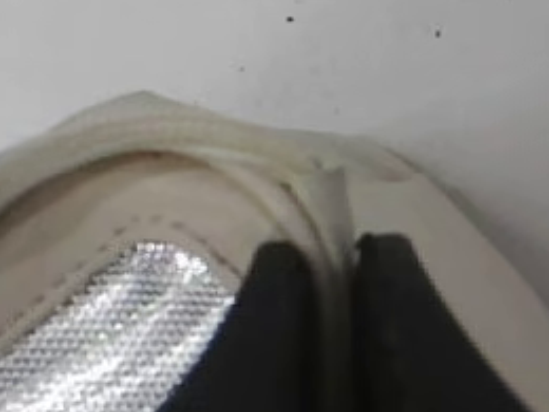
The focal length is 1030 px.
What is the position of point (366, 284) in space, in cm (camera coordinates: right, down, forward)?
(0.9, 0.8, 10.4)

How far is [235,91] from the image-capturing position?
0.256 meters

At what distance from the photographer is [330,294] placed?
0.108 meters

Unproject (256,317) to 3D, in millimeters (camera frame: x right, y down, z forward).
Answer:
(-2, 10, 98)

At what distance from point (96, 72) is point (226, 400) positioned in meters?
0.199

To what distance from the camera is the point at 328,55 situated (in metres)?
0.244

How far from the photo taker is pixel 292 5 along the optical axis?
24.8 centimetres

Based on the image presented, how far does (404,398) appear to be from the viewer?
0.279 feet

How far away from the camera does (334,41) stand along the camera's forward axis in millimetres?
243

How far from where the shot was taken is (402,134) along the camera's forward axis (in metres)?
0.237

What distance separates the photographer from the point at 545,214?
0.224 meters

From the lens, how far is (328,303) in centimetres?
10.6

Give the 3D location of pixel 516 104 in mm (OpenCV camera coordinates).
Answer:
(54, -22, 225)
